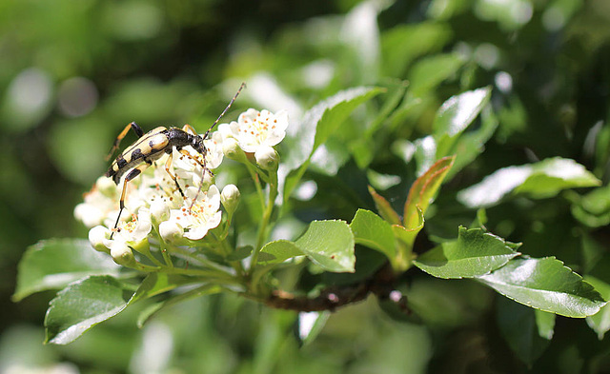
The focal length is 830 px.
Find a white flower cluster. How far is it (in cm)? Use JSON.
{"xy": [164, 192], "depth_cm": 15.8}
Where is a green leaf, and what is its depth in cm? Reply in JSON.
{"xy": [528, 182], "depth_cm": 16.1}
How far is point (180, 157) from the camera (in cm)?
15.9
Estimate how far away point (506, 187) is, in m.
0.165
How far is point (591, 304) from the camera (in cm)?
13.5
